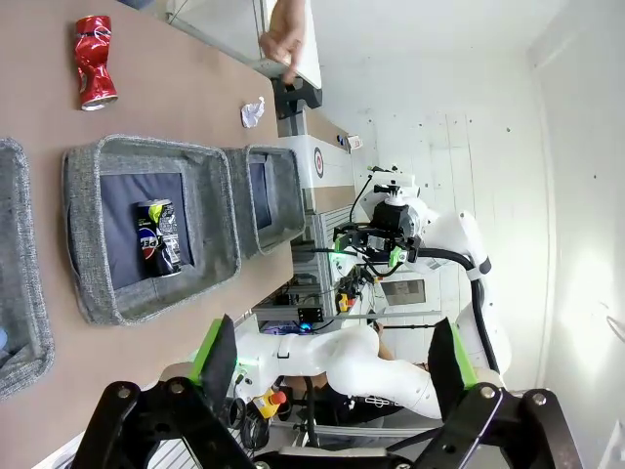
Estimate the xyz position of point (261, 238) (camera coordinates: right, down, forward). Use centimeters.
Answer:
(-13.2, -0.1, 84.6)

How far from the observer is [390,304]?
298.7cm

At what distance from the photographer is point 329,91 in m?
3.302

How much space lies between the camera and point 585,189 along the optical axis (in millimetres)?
2192

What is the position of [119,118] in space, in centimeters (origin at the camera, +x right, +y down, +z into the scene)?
(-28.7, -17.6, 44.3)

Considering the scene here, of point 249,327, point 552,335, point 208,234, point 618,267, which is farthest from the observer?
point 552,335

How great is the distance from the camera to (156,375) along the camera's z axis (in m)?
0.487

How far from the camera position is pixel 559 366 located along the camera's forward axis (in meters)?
2.676

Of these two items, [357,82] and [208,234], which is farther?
[357,82]

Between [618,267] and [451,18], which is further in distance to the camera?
[451,18]

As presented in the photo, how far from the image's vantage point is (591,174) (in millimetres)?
2084

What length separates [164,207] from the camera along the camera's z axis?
1.555ft

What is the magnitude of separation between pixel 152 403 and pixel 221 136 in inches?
27.48

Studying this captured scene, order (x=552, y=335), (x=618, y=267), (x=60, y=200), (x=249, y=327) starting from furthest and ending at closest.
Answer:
(x=552, y=335)
(x=618, y=267)
(x=249, y=327)
(x=60, y=200)

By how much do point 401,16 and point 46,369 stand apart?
9.547 feet

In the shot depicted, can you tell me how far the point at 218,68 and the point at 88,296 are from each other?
1.861 ft

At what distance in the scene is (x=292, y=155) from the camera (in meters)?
0.896

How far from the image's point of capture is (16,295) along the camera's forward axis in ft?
0.852

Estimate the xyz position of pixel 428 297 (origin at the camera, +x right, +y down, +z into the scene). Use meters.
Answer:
(1.054, 0.547, 3.201)

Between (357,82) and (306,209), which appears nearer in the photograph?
(306,209)

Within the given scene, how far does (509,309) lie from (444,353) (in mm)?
3583

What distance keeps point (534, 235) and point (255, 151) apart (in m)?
3.072

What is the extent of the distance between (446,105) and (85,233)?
3.267 m
